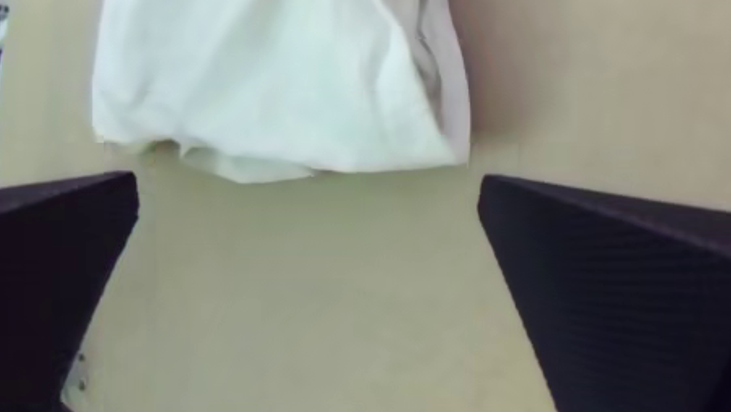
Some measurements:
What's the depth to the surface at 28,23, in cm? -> 59.6 cm
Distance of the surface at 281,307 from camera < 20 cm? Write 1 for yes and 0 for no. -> 0
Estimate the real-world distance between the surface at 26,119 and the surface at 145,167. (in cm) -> 28.4 cm
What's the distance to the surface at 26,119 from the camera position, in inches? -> 23.7 in
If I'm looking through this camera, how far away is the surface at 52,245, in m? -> 0.075 m
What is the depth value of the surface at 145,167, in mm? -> 452 mm
